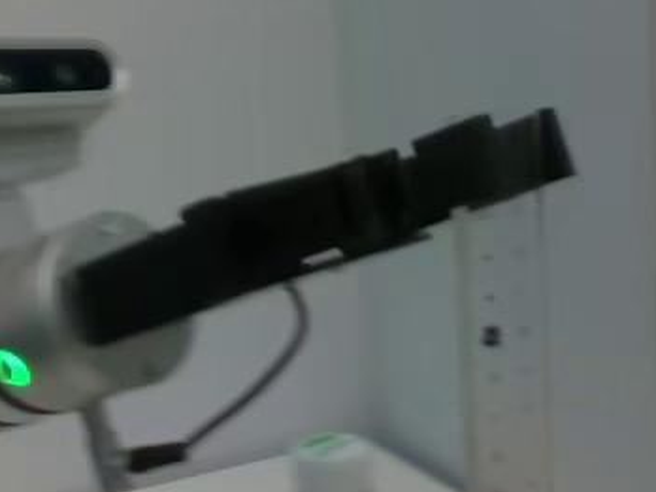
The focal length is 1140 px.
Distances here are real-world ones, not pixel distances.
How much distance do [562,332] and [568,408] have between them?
0.050 metres

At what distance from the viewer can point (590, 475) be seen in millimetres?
724

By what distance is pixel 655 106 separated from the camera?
61.2cm

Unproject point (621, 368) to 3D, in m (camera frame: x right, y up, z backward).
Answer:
(0.173, -0.072, -0.678)

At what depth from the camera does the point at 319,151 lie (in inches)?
37.51

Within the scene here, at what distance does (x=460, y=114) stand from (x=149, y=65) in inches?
9.84

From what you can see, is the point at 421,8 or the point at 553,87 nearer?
the point at 553,87

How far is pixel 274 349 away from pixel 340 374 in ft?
0.223

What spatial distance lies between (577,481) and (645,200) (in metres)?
0.207

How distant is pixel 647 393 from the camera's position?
0.660m

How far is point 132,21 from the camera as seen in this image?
2.842 feet

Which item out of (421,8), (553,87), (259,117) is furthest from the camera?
(259,117)

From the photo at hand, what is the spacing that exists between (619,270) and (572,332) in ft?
0.225

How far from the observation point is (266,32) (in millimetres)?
917

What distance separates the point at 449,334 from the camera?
33.79 inches

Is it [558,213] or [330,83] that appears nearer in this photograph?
[558,213]

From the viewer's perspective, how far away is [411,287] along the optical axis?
900mm

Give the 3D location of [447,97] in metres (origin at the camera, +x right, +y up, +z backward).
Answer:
(0.085, 0.106, -0.804)

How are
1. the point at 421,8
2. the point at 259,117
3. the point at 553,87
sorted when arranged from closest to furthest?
the point at 553,87, the point at 421,8, the point at 259,117

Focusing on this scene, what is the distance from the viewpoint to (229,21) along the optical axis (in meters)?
0.900

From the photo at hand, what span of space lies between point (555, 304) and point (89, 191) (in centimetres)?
36.5

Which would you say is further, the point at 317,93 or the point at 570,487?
the point at 317,93

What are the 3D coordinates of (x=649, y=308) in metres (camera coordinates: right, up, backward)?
(0.181, -0.035, -0.645)
